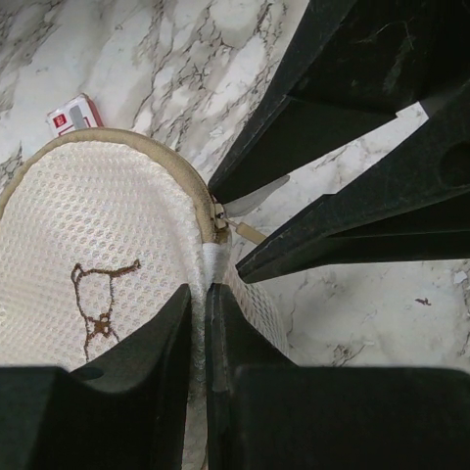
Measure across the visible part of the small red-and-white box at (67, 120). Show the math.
Physical size ≈ 4.0 cm
Edges: (51, 129), (95, 108)
Size in pixels = √((95 − 51)² + (129 − 108)²) = 49 px
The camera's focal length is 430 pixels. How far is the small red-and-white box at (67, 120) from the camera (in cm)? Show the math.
Distance from the camera = focal length × physical size / size in pixels = 430 × 4.0 / 49 = 35.1 cm
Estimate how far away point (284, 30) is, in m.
0.328
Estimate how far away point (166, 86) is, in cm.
34.0
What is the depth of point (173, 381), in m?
0.067
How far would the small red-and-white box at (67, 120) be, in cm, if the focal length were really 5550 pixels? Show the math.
Distance from the camera = focal length × physical size / size in pixels = 5550 × 4.0 / 49 = 453.1 cm
